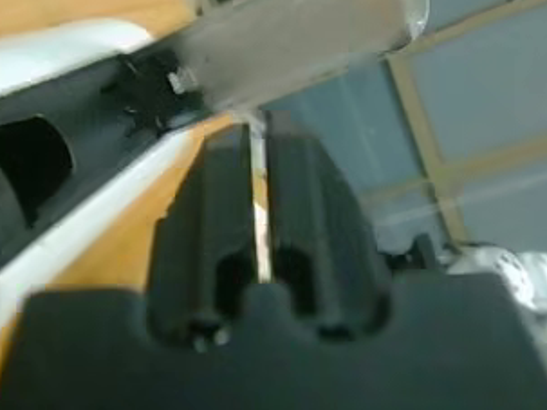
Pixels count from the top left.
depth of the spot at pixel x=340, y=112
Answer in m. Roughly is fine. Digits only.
2.8
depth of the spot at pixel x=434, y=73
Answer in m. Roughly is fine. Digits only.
2.7
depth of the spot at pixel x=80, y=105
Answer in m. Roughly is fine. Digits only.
0.2
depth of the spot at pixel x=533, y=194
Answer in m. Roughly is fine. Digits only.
2.9
